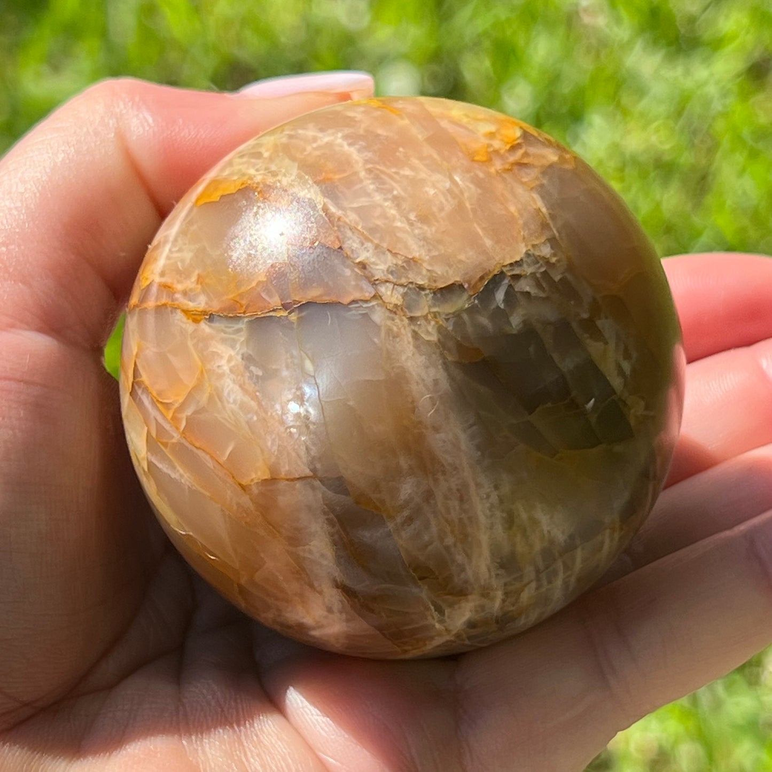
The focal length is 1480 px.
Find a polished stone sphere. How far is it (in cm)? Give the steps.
Location: (402, 376)
Edges: (147, 488), (661, 268)
Apparent size = sqrt((661 - 147)^2 + (488 - 268)^2) = 559 px
Real size: about 6.2 cm
Depth = focal length * real size / apparent size = 1480 * 6.2 / 559 = 16.4 cm
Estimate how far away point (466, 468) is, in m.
0.160
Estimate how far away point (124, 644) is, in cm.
19.5
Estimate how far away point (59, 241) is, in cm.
19.6
